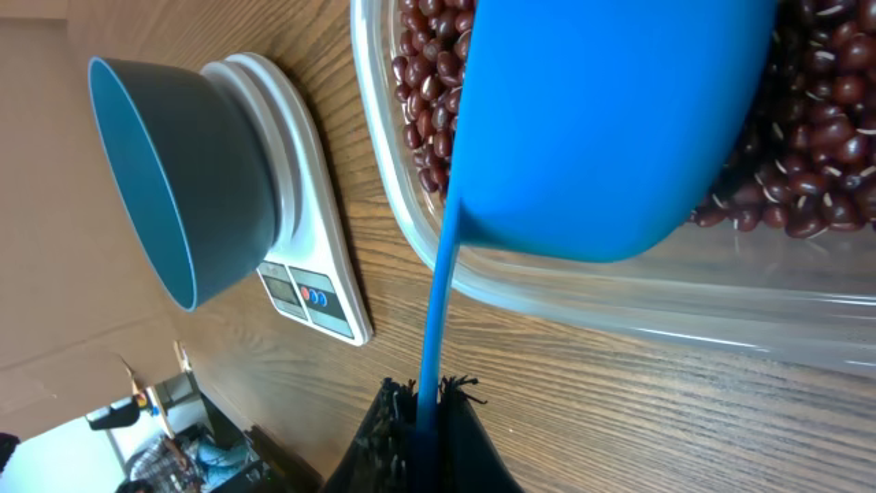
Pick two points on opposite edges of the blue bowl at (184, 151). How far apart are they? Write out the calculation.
Actual size ≈ 13.6 cm
Opposite edges: (146, 63), (236, 281)
Size in pixels = √((236 - 146)² + (281 - 63)²) = 236 px
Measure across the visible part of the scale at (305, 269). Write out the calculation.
Actual size ≈ 21.5 cm
Opposite edges: (245, 54), (324, 333)
Size in pixels = √((324 - 245)² + (333 - 54)²) = 290 px
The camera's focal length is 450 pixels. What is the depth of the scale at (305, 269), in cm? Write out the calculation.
Distance from the camera = focal length · actual size / size in pixels = 450 · 21.5 / 290 = 33.4 cm
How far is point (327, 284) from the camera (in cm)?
32.1
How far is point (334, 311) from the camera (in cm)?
33.3
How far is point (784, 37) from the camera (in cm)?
9.9
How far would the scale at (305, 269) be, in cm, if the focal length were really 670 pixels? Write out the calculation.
Distance from the camera = focal length · actual size / size in pixels = 670 · 21.5 / 290 = 49.7 cm
